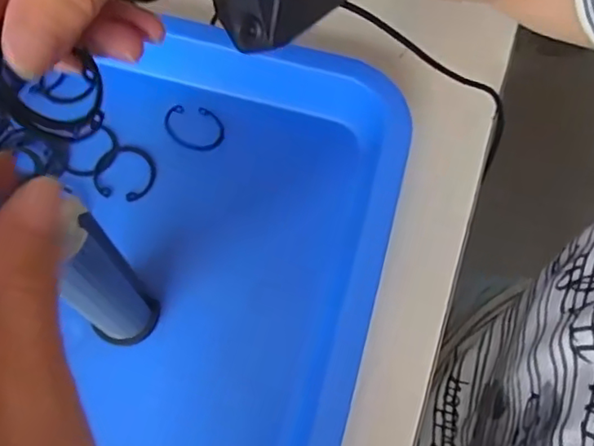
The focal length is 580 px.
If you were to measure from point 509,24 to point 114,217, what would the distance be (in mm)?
270

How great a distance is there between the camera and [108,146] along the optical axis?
349 mm

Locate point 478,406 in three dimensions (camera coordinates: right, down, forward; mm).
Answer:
(109, 110, 358)

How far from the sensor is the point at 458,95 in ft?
1.19

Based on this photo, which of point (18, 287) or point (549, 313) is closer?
point (18, 287)

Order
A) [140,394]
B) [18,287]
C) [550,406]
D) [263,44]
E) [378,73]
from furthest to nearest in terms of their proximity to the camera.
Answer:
[378,73]
[140,394]
[550,406]
[263,44]
[18,287]

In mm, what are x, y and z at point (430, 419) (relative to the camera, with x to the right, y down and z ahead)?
(87, 129, 388)

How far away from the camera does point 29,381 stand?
0.12 meters

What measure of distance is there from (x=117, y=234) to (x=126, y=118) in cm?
7.6

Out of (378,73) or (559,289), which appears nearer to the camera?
(559,289)

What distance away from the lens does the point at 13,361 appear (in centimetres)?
12.3

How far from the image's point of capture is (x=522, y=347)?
30.6cm

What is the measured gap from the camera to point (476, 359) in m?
0.38

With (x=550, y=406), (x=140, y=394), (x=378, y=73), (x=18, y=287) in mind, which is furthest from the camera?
(x=378, y=73)

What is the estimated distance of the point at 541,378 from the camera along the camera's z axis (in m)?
0.28

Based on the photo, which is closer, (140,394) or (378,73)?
(140,394)

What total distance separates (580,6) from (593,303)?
15.1 centimetres

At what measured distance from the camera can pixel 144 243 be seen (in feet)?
1.09

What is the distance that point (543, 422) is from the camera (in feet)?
0.88

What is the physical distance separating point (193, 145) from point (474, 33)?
188 mm

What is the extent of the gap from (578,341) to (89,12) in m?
0.23

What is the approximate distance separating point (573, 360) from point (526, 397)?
4.0 cm

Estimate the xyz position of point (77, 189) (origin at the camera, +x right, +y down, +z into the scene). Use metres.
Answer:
(-0.129, -0.019, 0.337)
